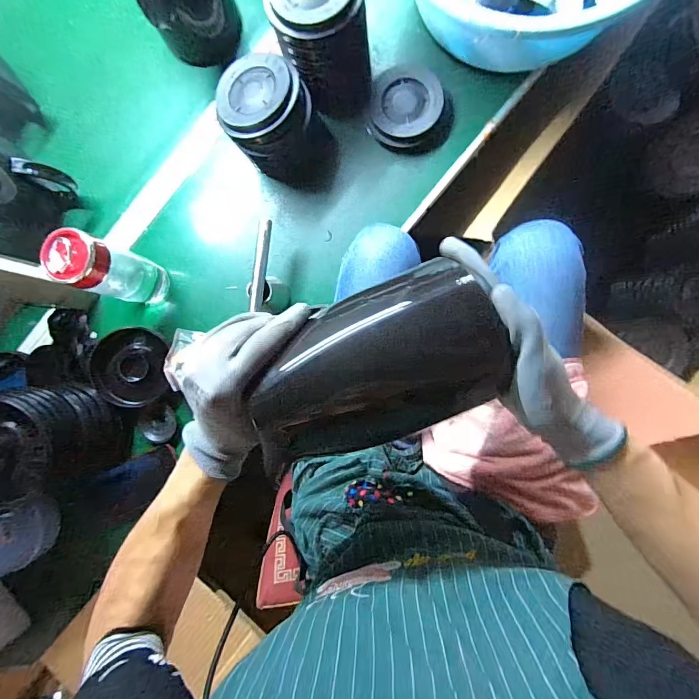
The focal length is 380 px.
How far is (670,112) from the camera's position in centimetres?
63.1

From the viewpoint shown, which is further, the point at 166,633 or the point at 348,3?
the point at 348,3

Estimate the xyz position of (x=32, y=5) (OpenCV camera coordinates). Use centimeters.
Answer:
(-53.2, -57.7, 64.4)

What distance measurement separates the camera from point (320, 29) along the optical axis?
1.556ft

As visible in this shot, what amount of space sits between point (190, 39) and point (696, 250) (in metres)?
0.886

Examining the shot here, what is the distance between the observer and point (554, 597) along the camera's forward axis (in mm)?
279

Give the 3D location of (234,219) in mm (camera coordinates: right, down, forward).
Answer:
(-206, -233, 688)

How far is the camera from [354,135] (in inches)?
22.94

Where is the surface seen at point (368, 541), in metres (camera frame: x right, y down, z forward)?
(0.021, 0.213, 0.426)

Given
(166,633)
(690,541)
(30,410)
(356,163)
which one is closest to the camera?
(690,541)

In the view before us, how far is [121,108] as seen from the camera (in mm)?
713

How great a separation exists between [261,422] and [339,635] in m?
0.155

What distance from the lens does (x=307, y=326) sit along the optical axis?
294mm

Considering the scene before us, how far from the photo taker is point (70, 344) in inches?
23.25

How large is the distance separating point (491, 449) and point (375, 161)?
46.0cm

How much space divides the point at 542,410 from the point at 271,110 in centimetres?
48.8

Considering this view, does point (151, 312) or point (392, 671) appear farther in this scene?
point (151, 312)

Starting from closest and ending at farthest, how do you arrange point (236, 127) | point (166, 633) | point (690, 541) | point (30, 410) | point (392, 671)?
point (392, 671) < point (690, 541) < point (166, 633) < point (30, 410) < point (236, 127)

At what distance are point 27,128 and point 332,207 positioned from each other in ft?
1.660

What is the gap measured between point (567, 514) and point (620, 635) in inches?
9.46

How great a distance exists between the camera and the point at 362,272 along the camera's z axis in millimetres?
463

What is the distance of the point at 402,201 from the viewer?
63.1 centimetres
